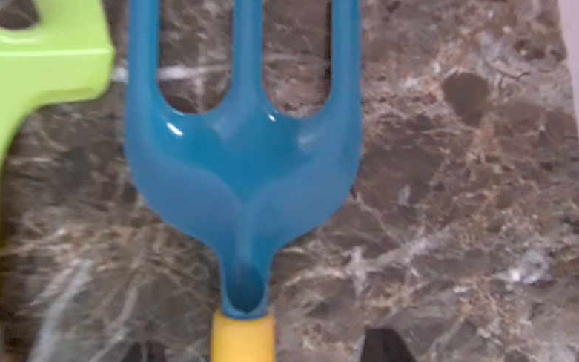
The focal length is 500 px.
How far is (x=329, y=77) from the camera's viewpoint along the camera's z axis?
15.9 cm

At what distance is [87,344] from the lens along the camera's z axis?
0.152 metres

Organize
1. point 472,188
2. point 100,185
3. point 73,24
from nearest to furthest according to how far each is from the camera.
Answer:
point 73,24
point 100,185
point 472,188

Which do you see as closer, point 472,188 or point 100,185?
point 100,185

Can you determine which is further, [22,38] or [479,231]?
[479,231]

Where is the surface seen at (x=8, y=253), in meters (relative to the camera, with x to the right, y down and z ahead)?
(-0.083, 0.019, 0.145)

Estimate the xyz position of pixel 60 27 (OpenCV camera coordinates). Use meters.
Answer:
(-0.063, -0.039, 0.127)

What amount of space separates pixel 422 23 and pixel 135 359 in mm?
127

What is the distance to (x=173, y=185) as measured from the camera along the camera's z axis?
14.3cm

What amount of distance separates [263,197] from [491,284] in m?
0.083

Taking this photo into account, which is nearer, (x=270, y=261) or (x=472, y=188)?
(x=270, y=261)

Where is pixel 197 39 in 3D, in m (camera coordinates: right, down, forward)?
(-0.029, -0.042, 0.150)

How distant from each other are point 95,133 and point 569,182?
0.514 ft

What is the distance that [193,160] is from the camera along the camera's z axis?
0.473 feet

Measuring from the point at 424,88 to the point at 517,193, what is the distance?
0.045m

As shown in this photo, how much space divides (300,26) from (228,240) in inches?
2.59

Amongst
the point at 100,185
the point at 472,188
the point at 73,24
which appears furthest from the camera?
the point at 472,188

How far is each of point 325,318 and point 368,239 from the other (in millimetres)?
26

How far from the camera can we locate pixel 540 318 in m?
0.181

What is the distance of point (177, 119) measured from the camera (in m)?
0.145

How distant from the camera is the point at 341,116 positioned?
0.154 metres

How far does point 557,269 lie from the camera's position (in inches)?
7.13

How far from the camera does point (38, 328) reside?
149 mm
